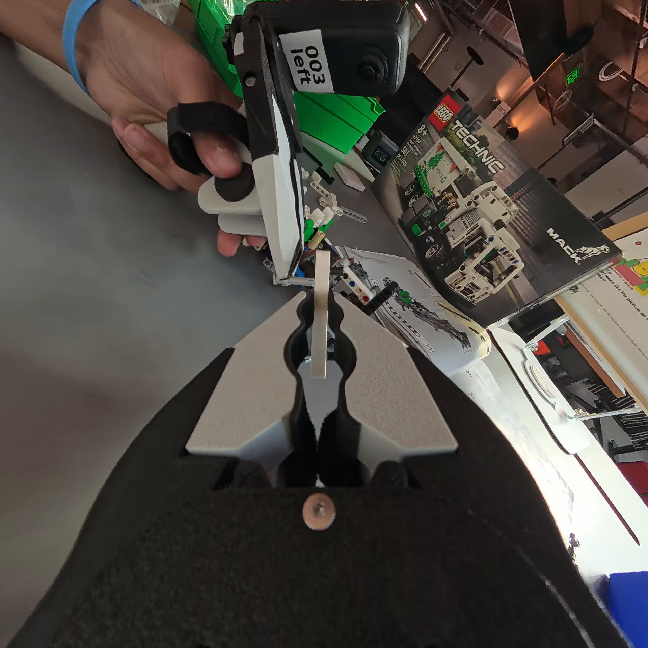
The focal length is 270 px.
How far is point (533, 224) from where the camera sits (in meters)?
0.359

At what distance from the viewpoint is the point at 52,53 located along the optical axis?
17.8cm

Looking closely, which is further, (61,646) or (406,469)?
(406,469)

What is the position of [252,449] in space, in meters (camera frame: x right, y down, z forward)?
(-0.017, 0.030, 0.064)

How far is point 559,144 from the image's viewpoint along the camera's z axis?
485.4 cm

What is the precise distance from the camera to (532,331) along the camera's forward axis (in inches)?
48.40

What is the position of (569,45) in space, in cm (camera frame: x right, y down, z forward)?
(392.3, -445.7, 434.4)

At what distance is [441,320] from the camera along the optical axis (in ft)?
1.148

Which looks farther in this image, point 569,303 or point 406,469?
point 569,303

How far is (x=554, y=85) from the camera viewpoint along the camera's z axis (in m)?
4.793

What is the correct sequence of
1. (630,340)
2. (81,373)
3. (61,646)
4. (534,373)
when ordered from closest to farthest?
(61,646) < (81,373) < (630,340) < (534,373)

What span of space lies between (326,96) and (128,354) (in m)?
0.511

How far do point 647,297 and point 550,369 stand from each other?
5.018 ft

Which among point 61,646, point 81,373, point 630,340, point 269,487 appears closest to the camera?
point 61,646

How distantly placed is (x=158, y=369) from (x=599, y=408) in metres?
4.208

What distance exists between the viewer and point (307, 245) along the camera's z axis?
0.227 meters

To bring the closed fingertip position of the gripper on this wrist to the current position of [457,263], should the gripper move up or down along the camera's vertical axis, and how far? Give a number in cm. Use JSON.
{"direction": "up", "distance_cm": 8.0}

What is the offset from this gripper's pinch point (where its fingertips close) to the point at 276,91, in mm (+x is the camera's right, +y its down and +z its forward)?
(-27, -123, 9)

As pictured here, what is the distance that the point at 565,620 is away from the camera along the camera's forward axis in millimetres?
38

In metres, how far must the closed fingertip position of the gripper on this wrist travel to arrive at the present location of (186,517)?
0.117

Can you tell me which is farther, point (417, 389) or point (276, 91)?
point (276, 91)

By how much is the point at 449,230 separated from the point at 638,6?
6.295 m

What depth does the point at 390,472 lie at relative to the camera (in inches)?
2.31

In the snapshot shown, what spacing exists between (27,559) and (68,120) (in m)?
0.263

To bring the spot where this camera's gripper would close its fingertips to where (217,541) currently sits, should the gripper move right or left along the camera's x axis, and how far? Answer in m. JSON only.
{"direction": "left", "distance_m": 0.017}

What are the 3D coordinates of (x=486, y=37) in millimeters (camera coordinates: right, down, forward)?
(2987, -5259, 4987)

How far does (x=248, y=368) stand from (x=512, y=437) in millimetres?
361
